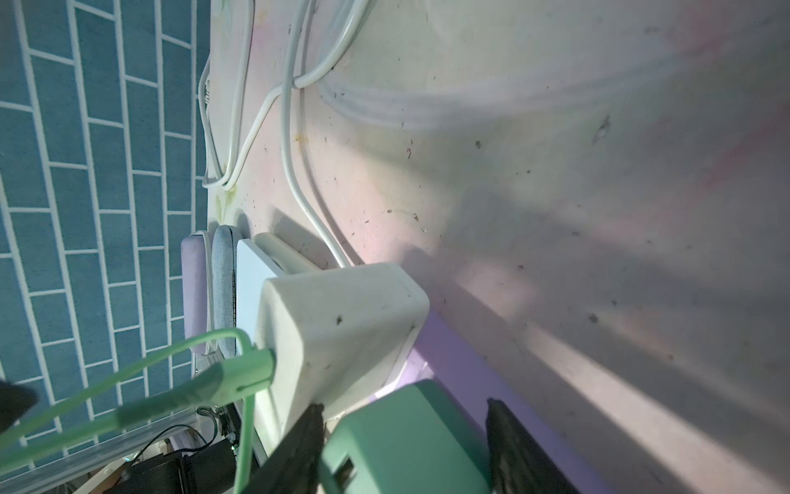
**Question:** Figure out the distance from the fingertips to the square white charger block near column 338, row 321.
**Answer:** Approximately 3.8cm

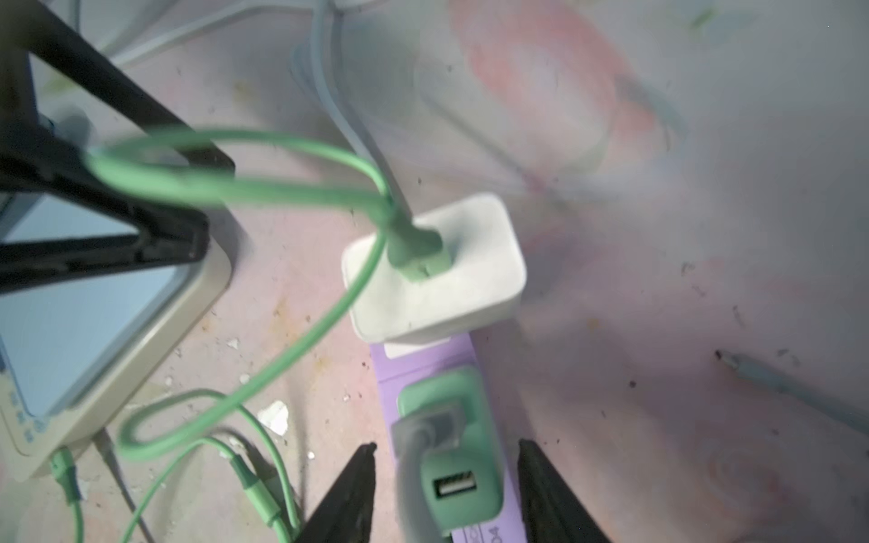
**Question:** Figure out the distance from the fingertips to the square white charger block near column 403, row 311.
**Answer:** Approximately 4.4cm

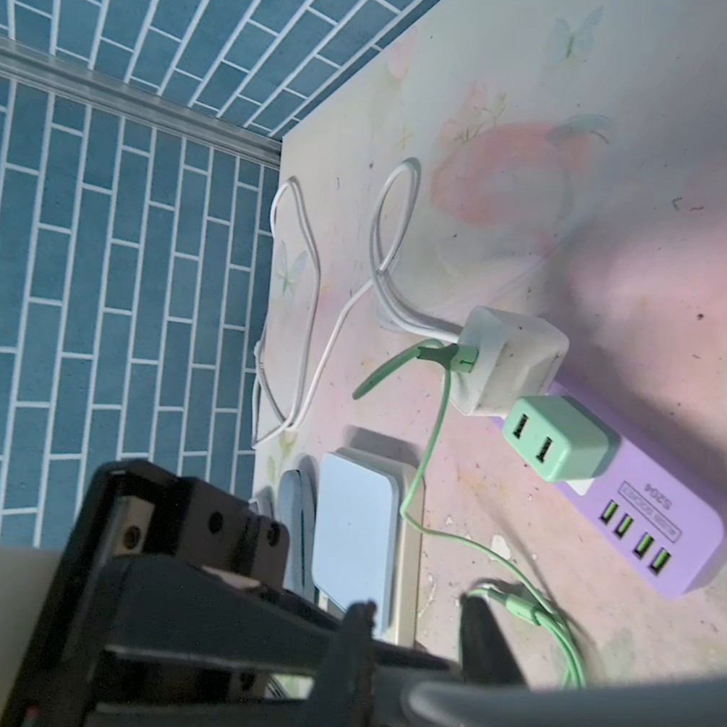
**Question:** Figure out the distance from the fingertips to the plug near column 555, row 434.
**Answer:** Approximately 16.2cm

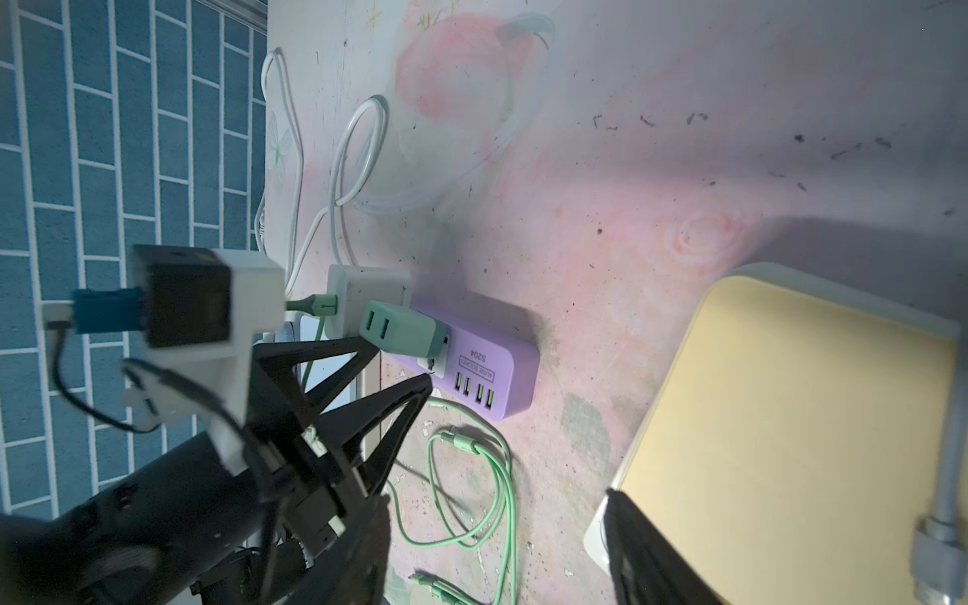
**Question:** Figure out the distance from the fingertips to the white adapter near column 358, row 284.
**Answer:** Approximately 19.0cm

